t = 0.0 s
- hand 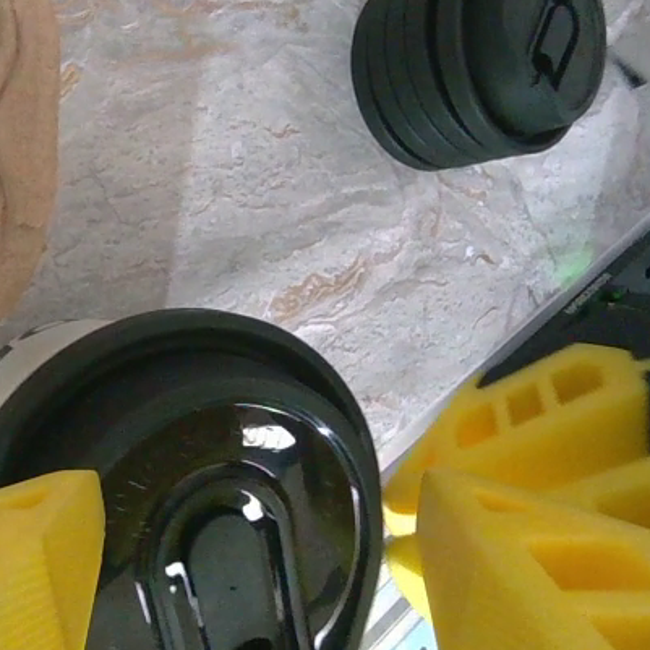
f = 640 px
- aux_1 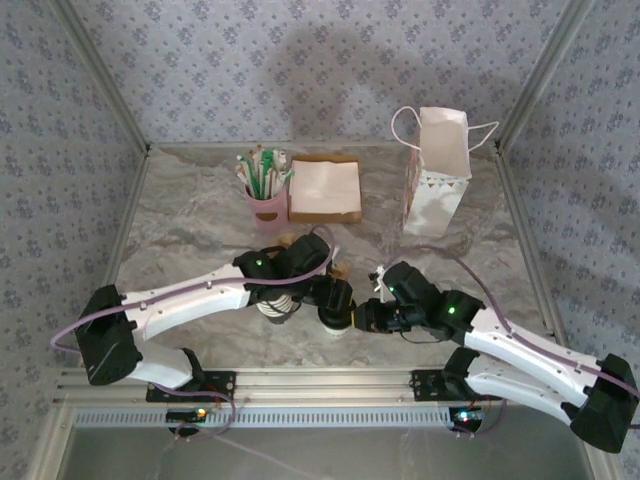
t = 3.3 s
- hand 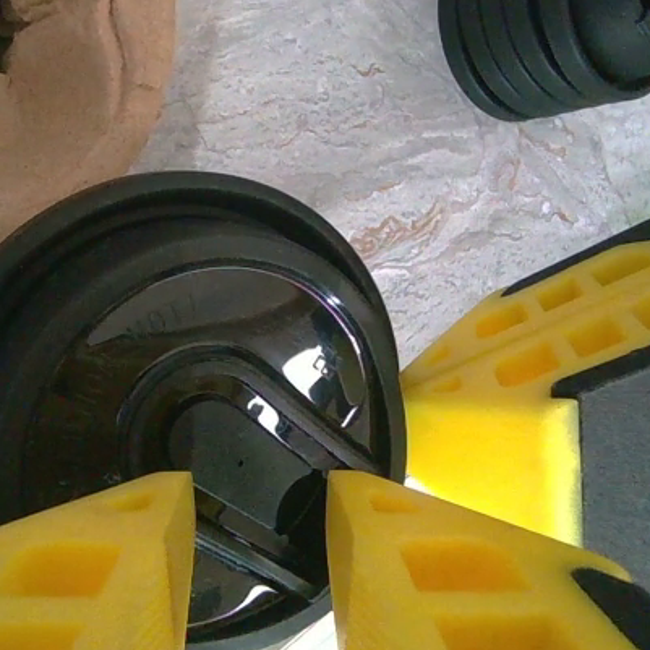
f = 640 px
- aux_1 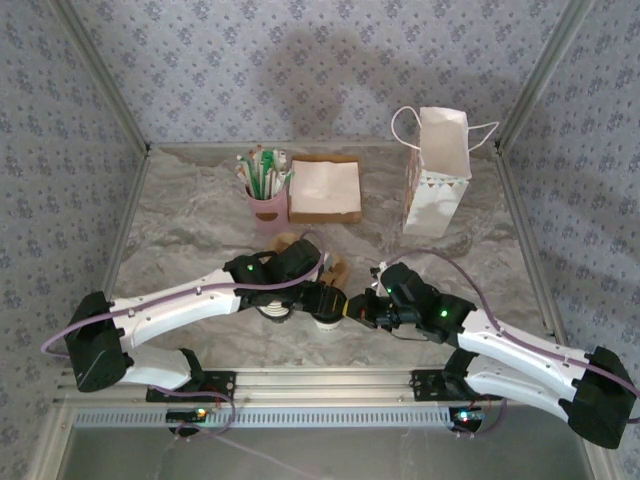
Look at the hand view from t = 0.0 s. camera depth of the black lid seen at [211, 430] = 11 cm
